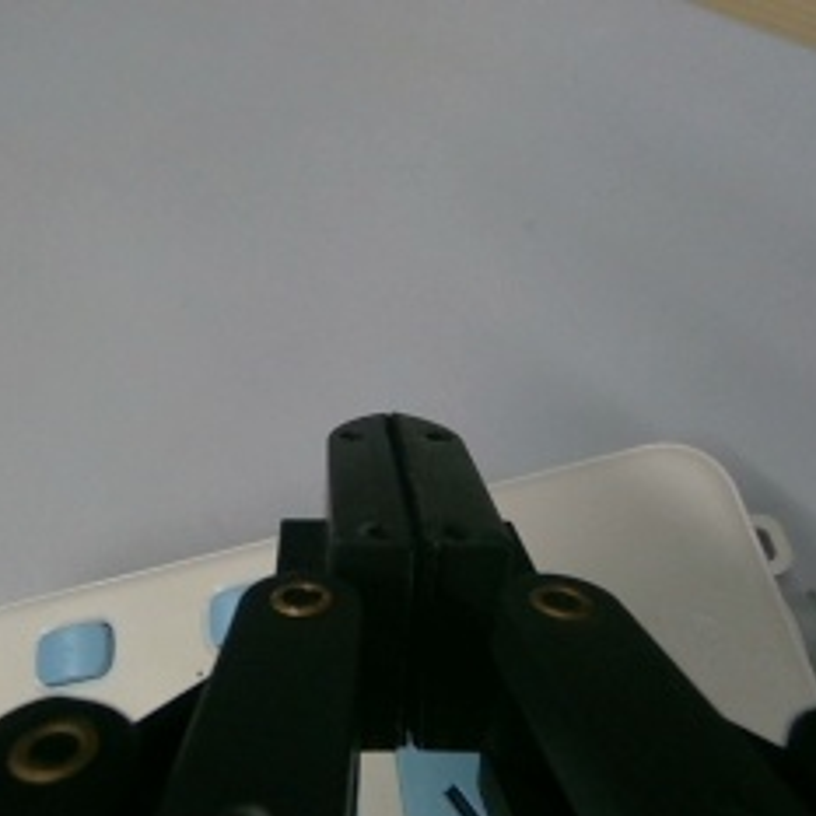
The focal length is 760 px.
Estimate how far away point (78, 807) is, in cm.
5.1
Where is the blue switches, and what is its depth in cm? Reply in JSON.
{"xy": [71, 649], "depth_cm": 16.3}
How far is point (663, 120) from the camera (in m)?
0.20
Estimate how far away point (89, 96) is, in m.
0.31
